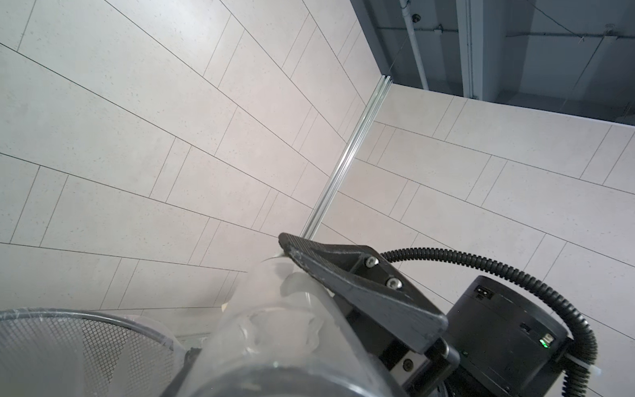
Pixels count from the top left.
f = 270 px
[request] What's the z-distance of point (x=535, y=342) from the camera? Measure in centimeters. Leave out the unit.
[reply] 18.6
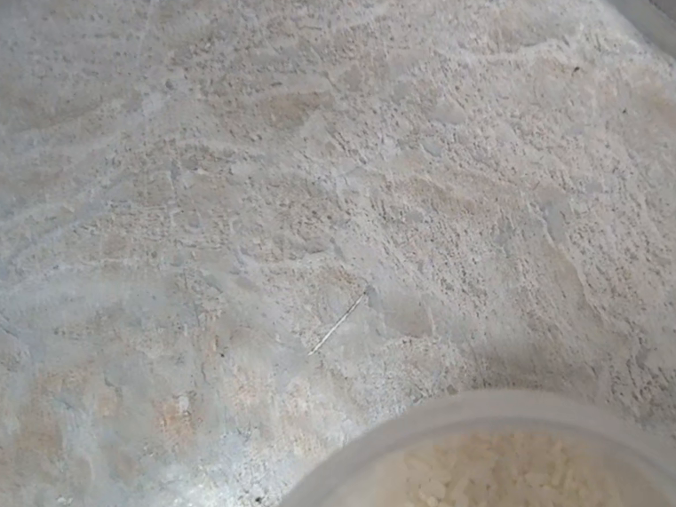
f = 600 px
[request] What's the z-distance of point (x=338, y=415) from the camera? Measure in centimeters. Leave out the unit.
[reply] 19.1
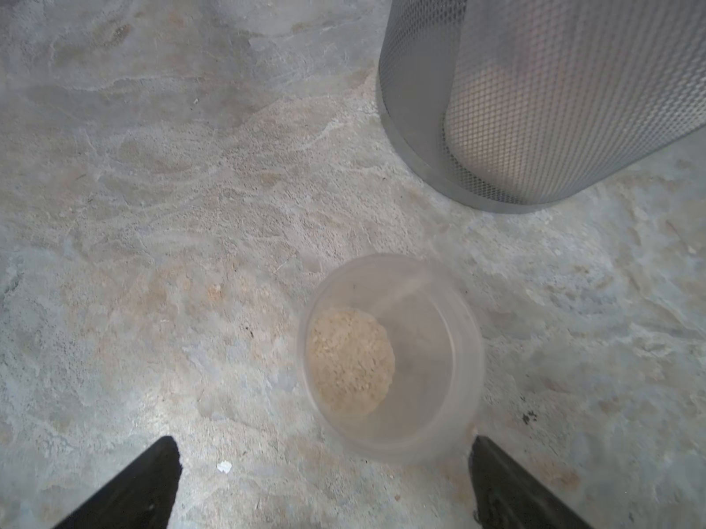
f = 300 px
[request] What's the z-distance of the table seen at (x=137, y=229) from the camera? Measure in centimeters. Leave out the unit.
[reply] 21.6
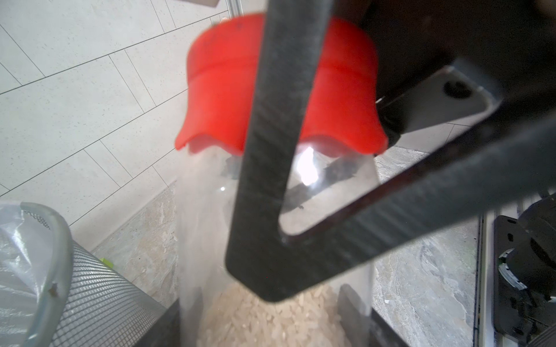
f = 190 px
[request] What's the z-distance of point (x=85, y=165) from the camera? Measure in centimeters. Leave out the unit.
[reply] 45.6
